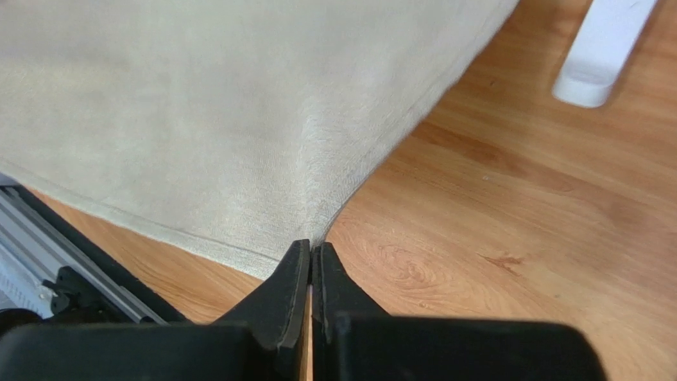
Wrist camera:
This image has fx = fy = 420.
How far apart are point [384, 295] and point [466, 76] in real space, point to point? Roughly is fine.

About 7 in

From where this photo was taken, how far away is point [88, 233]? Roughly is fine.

About 19 in

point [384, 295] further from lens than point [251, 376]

Yes

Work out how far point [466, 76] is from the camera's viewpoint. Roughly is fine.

About 12 in

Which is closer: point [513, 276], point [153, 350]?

Point [153, 350]

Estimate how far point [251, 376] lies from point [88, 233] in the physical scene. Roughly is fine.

About 21 in

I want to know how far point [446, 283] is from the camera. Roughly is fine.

About 12 in

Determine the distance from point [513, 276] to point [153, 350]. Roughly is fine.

About 12 in

